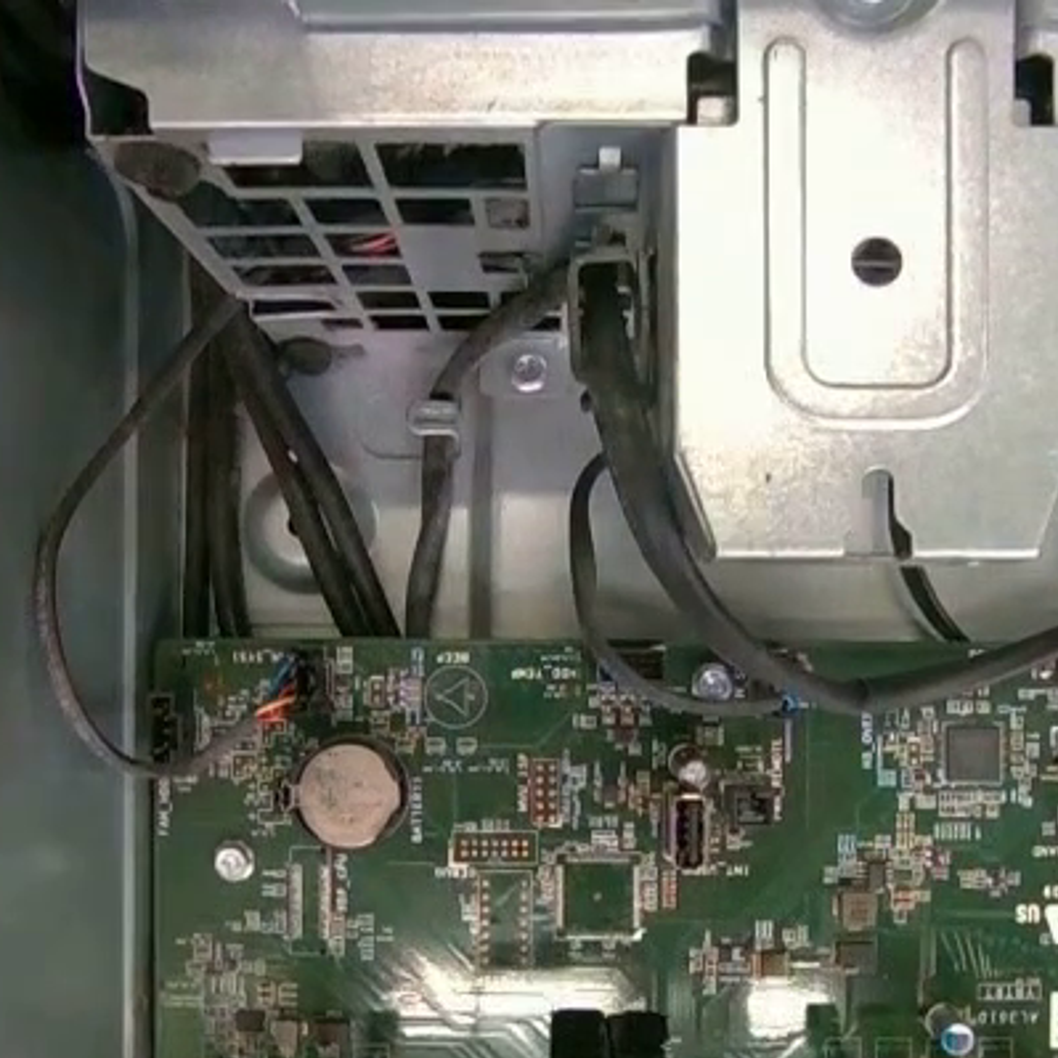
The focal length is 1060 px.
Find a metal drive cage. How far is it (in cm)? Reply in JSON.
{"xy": [873, 266], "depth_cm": 12.7}
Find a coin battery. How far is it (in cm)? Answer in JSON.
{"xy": [346, 786], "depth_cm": 20.2}
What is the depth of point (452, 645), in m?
0.208
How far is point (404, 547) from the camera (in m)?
0.225
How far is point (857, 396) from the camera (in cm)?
12.6
